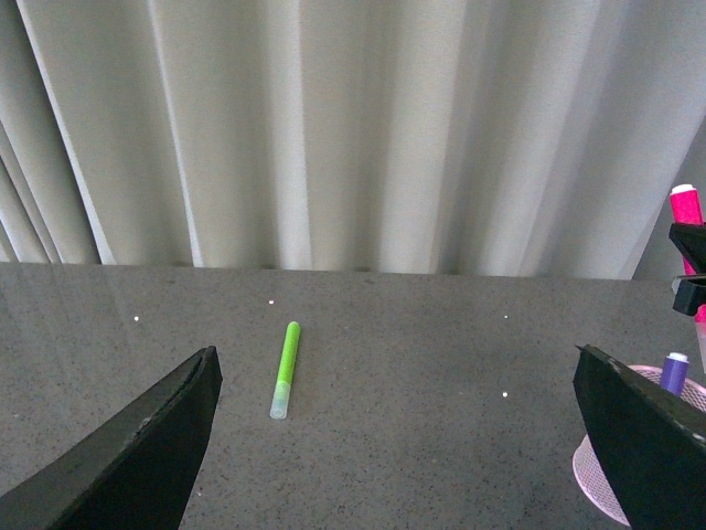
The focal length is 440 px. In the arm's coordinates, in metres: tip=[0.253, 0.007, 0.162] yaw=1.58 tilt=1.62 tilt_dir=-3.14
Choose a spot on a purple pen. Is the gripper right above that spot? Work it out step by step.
Purple pen: at (675, 369)
Where the gripper would land: below the picture
Gap right in the picture ≈ 0.257 m
Gap up in the picture ≈ 0.192 m
Picture right, in the arm's axes = (cos(yaw), sin(yaw)) = (cos(1.58), sin(1.58)) = (-0.009, 1.000)
Picture up, in the arm's axes = (-sin(yaw), cos(yaw)) = (-1.000, -0.009)
Move = gap right · picture right + gap up · picture up = 0.257 · (-0.009, 1.000) + 0.192 · (-1.000, -0.009) = (-0.194, 0.255) m
New position = tip + move = (0.253, 0.007) + (-0.194, 0.255) = (0.059, 0.262) m
Length of the move = √((-0.194)² + 0.255²) = 0.320 m
Lined up (within 0.02 m)? 0.320 ≥ 0.02, so no
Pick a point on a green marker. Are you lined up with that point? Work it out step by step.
Green marker: at (280, 400)
Where the gripper would land: below the picture
Gap right in the picture ≈ -0.072 m
Gap up in the picture ≈ 0.252 m
Picture right, in the arm's axes = (cos(yaw), sin(yaw)) = (cos(1.58), sin(1.58)) = (-0.009, 1.000)
Picture up, in the arm's axes = (-sin(yaw), cos(yaw)) = (-1.000, -0.009)
Move = gap right · picture right + gap up · picture up = -0.072 · (-0.009, 1.000) + 0.252 · (-1.000, -0.009) = (-0.251, -0.074) m
New position = tip + move = (0.253, 0.007) + (-0.251, -0.074) = (0.002, -0.067) m
Length of the move = √((-0.251)² + (-0.074)²) = 0.262 m
Lined up (within 0.02 m)? 0.262 ≥ 0.02, so no
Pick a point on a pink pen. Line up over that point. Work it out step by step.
Pink pen: at (685, 195)
Where the gripper would land: below the picture
Gap right in the picture ≈ 0.217 m
Gap up in the picture ≈ 0.200 m
Picture right, in the arm's axes = (cos(yaw), sin(yaw)) = (cos(1.58), sin(1.58)) = (-0.009, 1.000)
Picture up, in the arm's axes = (-sin(yaw), cos(yaw)) = (-1.000, -0.009)
Move = gap right · picture right + gap up · picture up = 0.217 · (-0.009, 1.000) + 0.200 · (-1.000, -0.009) = (-0.202, 0.215) m
New position = tip + move = (0.253, 0.007) + (-0.202, 0.215) = (0.051, 0.222) m
Length of the move = √((-0.202)² + 0.215²) = 0.295 m
Lined up before moving (within 0.02 m)? 0.295 ≥ 0.02, so no
